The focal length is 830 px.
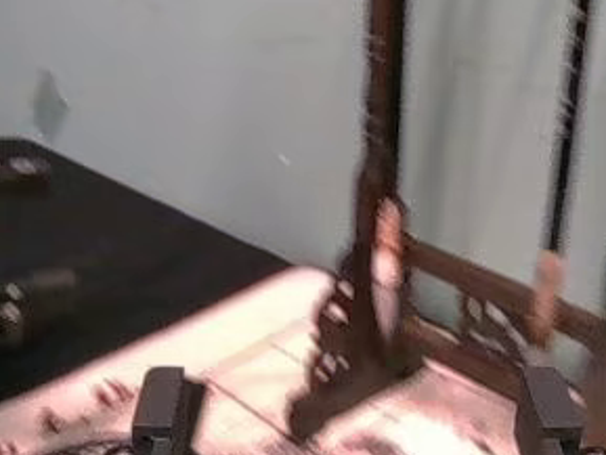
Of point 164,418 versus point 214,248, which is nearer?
point 164,418

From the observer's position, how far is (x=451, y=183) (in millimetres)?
501

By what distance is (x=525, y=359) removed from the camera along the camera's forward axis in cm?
38.0

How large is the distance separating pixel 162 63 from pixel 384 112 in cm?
33.8

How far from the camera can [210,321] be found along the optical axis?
1.780 ft

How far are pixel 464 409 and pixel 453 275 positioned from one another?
0.346 ft

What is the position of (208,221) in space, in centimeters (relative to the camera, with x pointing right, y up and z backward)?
(-7.7, 0.6, -68.0)

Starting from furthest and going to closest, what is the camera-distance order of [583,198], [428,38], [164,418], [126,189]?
[126,189], [428,38], [583,198], [164,418]

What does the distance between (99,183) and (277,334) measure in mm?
295

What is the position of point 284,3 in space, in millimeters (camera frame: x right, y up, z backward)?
(-13, 153, -552)

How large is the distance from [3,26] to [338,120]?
439mm

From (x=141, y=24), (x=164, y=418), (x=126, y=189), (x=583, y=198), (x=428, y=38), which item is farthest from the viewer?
(x=126, y=189)

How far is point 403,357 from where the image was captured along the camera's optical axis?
18.62 inches

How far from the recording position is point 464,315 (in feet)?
1.299

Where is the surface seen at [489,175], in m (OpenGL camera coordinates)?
(0.109, 0.031, -0.481)

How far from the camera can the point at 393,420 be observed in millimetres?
453

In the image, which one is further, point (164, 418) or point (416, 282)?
point (416, 282)

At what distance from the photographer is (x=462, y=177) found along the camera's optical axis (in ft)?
1.621

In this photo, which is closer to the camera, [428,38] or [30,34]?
[428,38]

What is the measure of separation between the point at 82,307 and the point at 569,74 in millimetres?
371

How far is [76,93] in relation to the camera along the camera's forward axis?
2.498 ft

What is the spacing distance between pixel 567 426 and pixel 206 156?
0.530 m

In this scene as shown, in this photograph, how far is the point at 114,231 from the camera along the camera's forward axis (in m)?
0.662
